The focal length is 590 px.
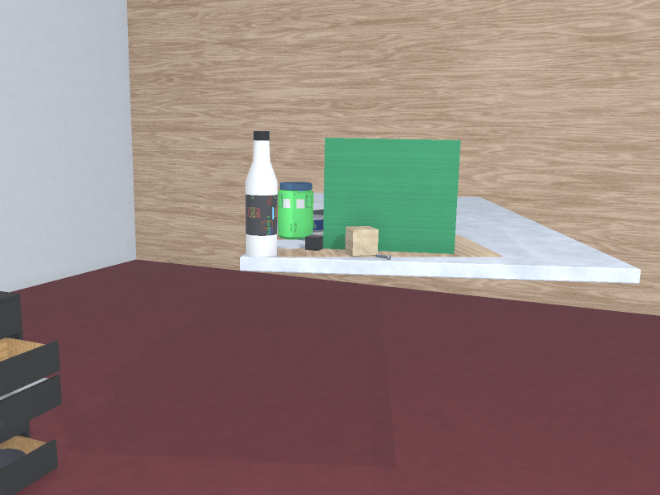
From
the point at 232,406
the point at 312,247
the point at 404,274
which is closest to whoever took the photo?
the point at 404,274

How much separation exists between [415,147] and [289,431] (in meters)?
1.590

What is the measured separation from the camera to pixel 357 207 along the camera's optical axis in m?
1.165

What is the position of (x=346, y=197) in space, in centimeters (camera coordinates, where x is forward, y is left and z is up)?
(116.4, -3.3, 9.9)

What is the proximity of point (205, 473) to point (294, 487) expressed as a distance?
323mm

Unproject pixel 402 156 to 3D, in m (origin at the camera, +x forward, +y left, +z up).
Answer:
(1.137, -0.139, 0.176)

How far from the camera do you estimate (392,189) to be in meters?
1.150

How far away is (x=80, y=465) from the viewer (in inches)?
82.43

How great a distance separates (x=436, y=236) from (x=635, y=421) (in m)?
1.911

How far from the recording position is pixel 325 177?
1.163 meters

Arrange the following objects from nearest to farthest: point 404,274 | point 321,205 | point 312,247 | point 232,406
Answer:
point 404,274 → point 312,247 → point 321,205 → point 232,406

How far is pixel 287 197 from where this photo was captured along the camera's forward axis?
4.177 feet

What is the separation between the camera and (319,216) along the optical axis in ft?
4.734

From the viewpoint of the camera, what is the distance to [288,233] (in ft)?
4.218

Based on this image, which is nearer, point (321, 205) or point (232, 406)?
point (321, 205)

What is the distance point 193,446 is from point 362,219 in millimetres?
1466

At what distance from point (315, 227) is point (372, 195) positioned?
291 mm

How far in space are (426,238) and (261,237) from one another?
32.5cm

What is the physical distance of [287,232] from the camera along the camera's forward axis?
1.286 m

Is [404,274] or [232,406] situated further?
[232,406]

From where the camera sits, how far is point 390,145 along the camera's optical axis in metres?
1.136

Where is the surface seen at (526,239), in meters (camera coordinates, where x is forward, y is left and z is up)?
(1.374, -0.459, 0.018)
